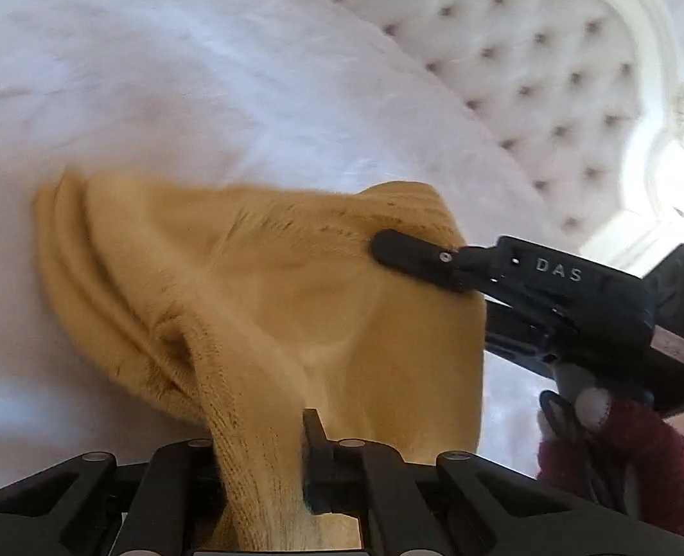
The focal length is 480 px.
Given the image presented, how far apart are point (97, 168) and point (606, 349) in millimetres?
270

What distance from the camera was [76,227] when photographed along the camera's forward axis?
17.9 centimetres

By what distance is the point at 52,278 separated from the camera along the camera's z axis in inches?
6.44

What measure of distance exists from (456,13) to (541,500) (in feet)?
4.26

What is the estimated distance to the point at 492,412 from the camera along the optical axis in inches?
16.33

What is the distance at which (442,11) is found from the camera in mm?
1108

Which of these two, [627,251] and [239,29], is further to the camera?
[627,251]

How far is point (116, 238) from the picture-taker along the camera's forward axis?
0.17 m

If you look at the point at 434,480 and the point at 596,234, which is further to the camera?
the point at 596,234

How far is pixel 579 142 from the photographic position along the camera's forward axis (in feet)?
3.95

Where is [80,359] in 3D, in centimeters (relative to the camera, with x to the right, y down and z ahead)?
(-9.7, 3.0, 15.8)

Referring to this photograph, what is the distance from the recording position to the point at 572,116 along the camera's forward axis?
1.18 meters

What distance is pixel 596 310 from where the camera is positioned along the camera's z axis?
19.1cm

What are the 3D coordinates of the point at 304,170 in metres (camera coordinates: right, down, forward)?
(-0.033, -0.098, 0.426)

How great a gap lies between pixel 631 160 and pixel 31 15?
1452 millimetres

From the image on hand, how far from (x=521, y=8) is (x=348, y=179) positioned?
96.7cm

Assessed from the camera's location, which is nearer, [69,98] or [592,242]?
[69,98]

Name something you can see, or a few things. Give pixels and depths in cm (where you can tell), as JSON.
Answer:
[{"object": "mustard-yellow knit garment", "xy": [284, 306]}, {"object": "cream tufted headboard", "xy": [508, 24], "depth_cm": 109.3}, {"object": "dark red knitted glove", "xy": [637, 461], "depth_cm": 18.5}]
